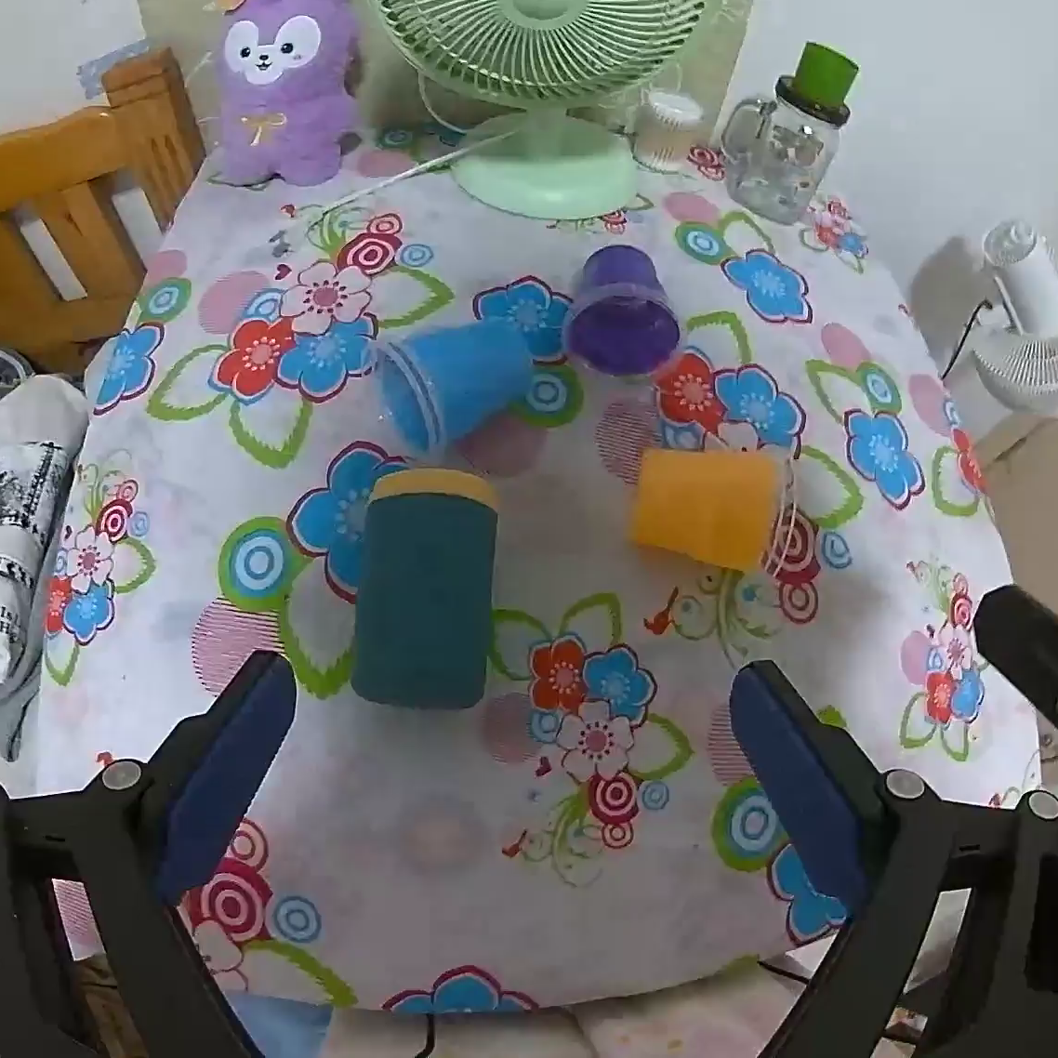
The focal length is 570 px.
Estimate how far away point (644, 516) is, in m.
0.294
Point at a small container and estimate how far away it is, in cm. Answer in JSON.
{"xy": [667, 128], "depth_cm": 45.6}
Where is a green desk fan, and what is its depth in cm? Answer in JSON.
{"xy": [540, 18], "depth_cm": 25.0}
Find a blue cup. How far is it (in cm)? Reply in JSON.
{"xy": [455, 395], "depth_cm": 29.9}
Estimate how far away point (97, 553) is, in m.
0.301
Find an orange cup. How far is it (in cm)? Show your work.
Pixel: (704, 506)
Opposite edges: (695, 560), (716, 449)
Apparent size = sqrt((716 - 695)^2 + (560 - 449)^2) = 113 px
Physical size: about 6.1 cm
Depth = focal length * physical size / apparent size = 570 * 6.1 / 113 = 30.8 cm
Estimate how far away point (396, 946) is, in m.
0.226
